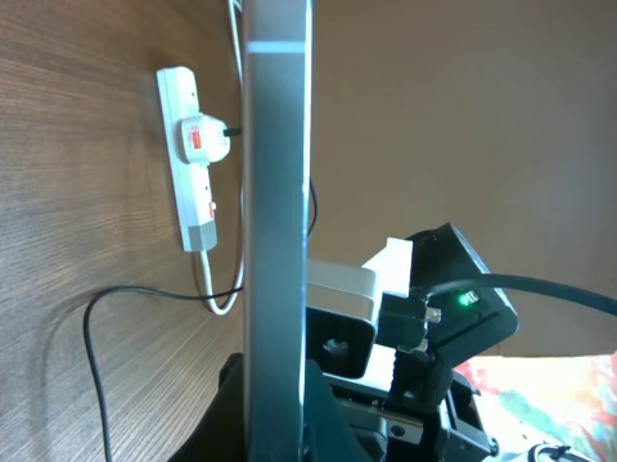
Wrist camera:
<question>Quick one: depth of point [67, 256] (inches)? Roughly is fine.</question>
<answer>around 11 in</answer>
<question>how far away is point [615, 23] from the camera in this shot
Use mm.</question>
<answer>around 717 mm</answer>
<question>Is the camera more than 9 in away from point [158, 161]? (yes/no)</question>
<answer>yes</answer>
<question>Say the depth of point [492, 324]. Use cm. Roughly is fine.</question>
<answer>around 23 cm</answer>
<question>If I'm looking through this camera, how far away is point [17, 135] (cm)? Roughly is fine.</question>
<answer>around 25 cm</answer>
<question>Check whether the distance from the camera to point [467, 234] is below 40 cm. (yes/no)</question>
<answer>no</answer>
